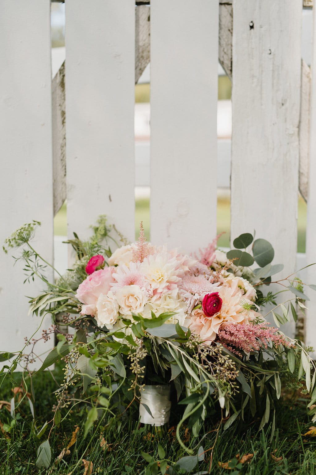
Question: Find out if the pink astilbe plume at (x=249, y=337) is farther than 0.6 m from the camera
Answer: Yes

Question: Which one's nearer, the white ribbon stem wrap or the point at (x=168, y=212)?
Answer: The white ribbon stem wrap

Question: Need depth of the point at (x=227, y=260) from the camera.
Answer: 1.083 m

Question: how far apart the point at (x=82, y=243) and the white ribbon stem wrap at (x=155, y=405)
Answer: 0.423 m

Question: Give the depth of the point at (x=82, y=243) relative to the camera.
Answer: 1.199 m

Question: Tell me how far into the scene the point at (x=250, y=160) sits, measured from the camera.
Answer: 1.198 m

